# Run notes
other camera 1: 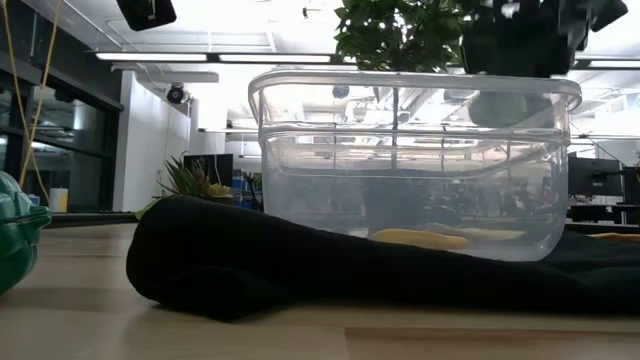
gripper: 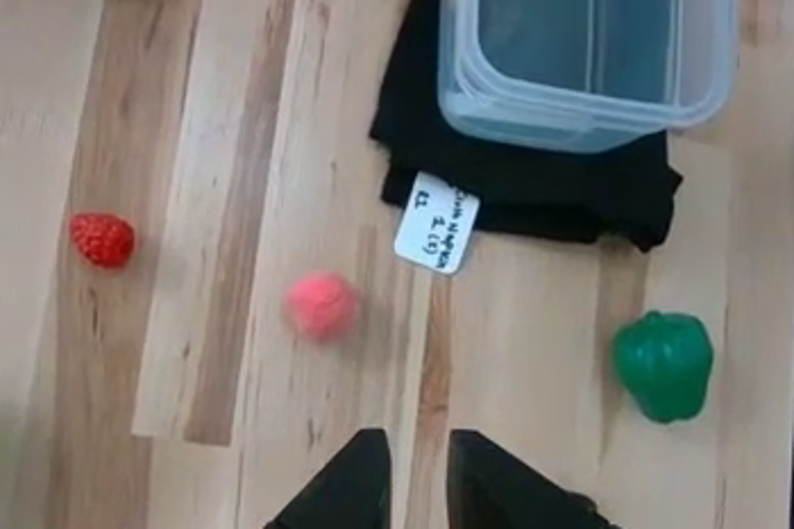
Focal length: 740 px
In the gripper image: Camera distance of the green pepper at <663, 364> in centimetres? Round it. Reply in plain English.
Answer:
From the lens, the green pepper at <663, 364> is about 36 centimetres away.
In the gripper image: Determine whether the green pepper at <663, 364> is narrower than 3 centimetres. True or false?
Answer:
False.
